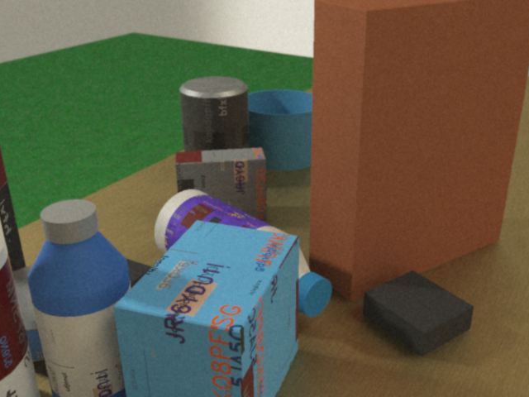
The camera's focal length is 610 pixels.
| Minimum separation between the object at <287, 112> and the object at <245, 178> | 9.5 cm |
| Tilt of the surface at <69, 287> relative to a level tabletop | 59 deg |
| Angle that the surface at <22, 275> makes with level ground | 0 deg |
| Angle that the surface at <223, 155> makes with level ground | 0 deg |
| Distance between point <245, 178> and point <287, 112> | 23.3 cm |
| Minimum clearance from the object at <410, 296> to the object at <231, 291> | 6.6 cm |
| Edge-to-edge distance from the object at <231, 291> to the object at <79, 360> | 1.4 cm |
